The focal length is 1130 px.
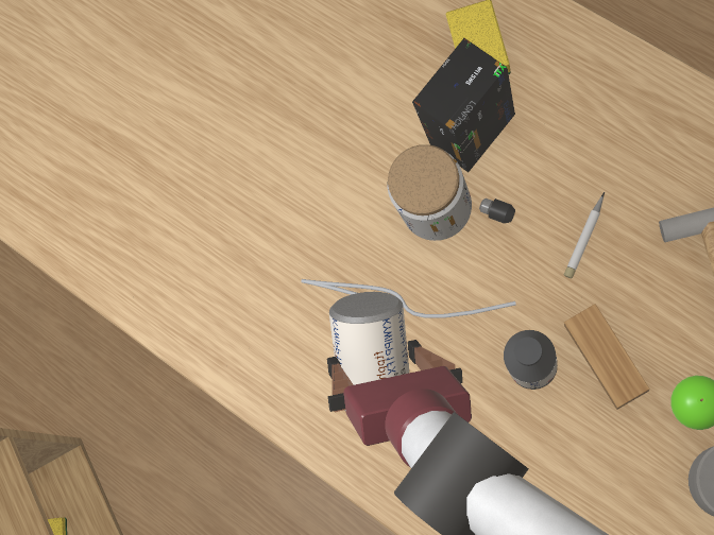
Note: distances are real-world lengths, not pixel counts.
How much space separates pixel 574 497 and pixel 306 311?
39.5 centimetres

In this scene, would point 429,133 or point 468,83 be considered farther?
point 429,133

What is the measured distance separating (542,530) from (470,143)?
61.1 centimetres

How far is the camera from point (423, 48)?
1.459 meters

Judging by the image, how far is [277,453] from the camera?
2.158 meters

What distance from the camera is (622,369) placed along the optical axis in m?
1.300

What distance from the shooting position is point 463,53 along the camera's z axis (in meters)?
1.275

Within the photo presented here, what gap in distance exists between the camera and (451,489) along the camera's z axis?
864 millimetres

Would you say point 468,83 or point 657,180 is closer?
point 468,83

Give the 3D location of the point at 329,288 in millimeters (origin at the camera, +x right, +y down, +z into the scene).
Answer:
(-34, 26, 1414)

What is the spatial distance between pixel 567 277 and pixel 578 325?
70 mm

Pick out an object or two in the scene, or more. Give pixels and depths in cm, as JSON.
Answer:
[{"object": "jar", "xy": [429, 192], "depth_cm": 128.1}, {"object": "marker", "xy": [583, 239], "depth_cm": 135.8}]

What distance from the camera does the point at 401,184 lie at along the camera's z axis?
4.232 ft

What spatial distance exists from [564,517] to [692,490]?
48.3 centimetres

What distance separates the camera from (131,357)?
2.254 m

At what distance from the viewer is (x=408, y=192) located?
1.286 meters

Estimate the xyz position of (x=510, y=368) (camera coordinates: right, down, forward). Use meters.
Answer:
(0.171, 0.113, 1.257)
